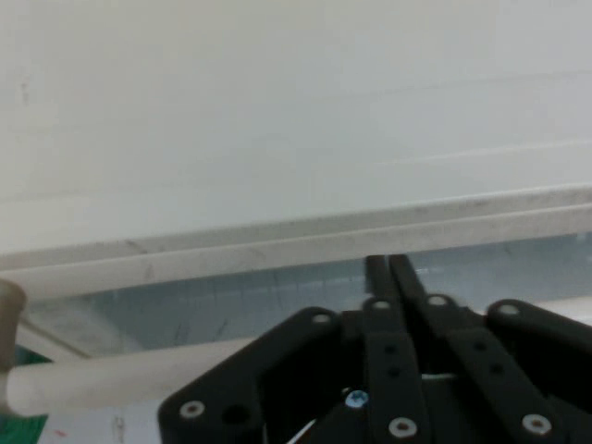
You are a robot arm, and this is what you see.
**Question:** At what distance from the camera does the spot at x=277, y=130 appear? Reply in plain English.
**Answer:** About 0.234m.

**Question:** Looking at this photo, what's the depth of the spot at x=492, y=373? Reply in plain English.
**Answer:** 0.108m.

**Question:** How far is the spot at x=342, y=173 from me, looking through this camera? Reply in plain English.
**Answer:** Depth: 0.224m.

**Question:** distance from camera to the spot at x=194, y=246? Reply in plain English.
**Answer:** Roughly 0.222m.

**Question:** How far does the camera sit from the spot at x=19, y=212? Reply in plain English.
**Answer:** 0.218m.

